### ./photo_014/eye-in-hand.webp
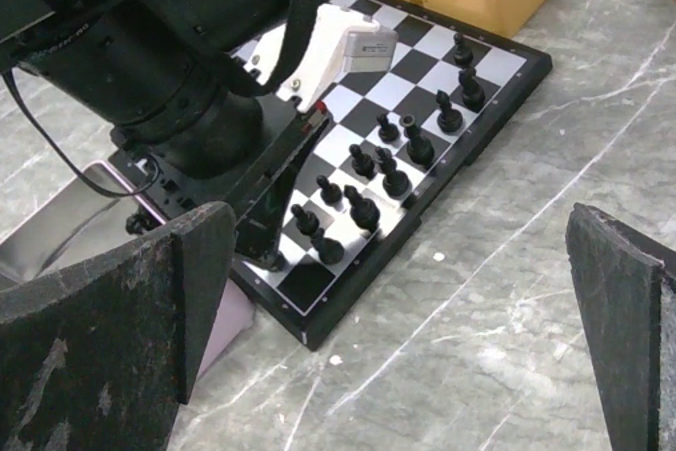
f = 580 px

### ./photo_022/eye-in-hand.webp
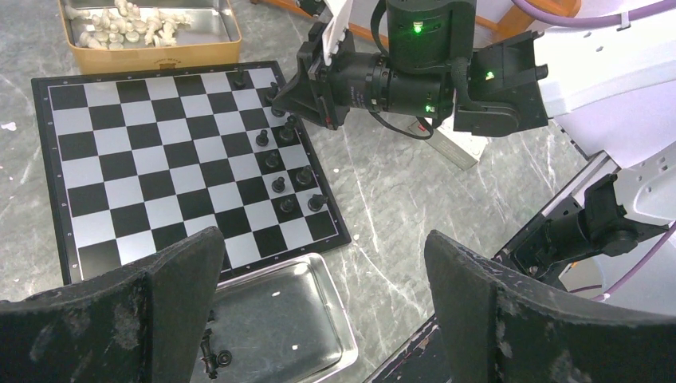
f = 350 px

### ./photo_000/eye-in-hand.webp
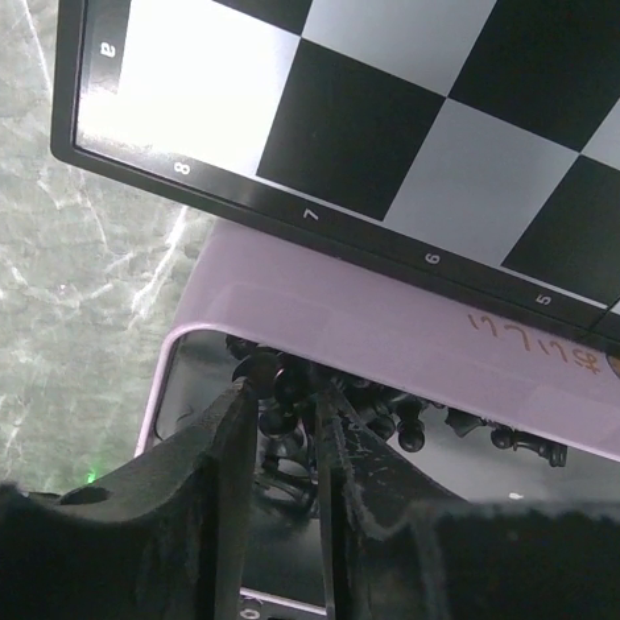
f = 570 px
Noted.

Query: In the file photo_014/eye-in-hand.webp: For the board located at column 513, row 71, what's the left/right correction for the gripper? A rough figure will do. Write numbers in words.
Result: right: eight centimetres
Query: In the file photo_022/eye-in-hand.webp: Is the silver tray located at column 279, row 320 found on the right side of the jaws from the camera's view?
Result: no
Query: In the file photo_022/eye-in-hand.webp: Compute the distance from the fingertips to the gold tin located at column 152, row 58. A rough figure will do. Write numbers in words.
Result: thirty-eight centimetres
